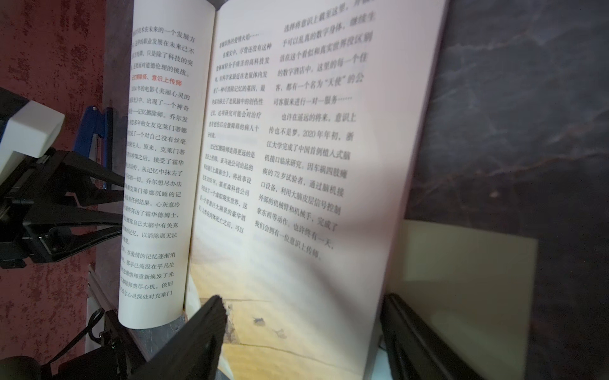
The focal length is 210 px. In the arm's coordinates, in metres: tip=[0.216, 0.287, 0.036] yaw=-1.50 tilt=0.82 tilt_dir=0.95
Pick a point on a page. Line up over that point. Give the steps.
Page: at (172, 24)
Where the gripper would land: (328, 290)
Gap right in the picture ≈ -0.120 m
Gap up in the picture ≈ 0.169 m
Picture right, in the arm's axes = (cos(yaw), sin(yaw)) = (cos(-1.50), sin(-1.50)) = (0.071, -0.997)
Picture up, in the arm's axes = (-sin(yaw), cos(yaw)) = (0.997, 0.071)
Move = gap right × picture right + gap up × picture up = -0.120 × (0.071, -0.997) + 0.169 × (0.997, 0.071) = (0.160, 0.132) m
Target = tip + move = (0.216, 0.287) + (0.160, 0.132) = (0.376, 0.419) m
Length of the move = √(0.160² + 0.132²) = 0.207 m
Lined up to begin with (within 0.02 m)? 0.207 ≥ 0.02, so no
